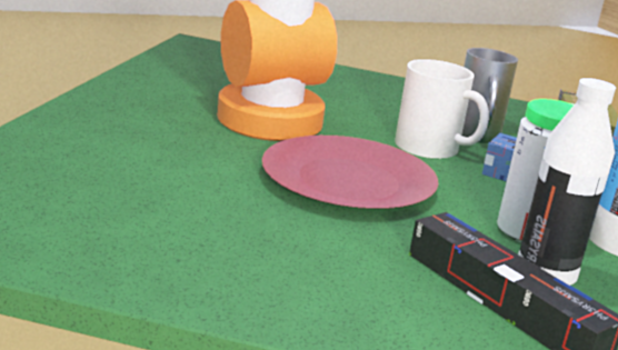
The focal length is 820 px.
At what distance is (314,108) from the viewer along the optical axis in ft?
3.302

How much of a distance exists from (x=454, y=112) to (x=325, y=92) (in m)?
0.258

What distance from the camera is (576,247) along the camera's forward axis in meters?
0.723

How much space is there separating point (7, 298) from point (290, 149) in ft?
1.240

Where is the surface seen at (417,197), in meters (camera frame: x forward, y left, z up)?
(0.849, -0.113, -0.023)

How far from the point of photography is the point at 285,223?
2.594 feet

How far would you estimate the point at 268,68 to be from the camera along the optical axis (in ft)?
3.140

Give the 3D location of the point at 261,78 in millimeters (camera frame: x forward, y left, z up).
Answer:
(968, 55, 113)

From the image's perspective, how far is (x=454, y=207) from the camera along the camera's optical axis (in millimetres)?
872

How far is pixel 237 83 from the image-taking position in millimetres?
985

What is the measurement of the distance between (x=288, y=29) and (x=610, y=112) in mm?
408

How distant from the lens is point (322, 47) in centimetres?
97.5

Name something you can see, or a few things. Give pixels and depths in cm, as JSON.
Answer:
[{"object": "mug", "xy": [490, 87], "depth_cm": 101.1}, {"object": "plate", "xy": [350, 171], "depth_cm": 91.8}, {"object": "box", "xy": [519, 291], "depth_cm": 65.6}]

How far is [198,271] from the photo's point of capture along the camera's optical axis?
27.26 inches
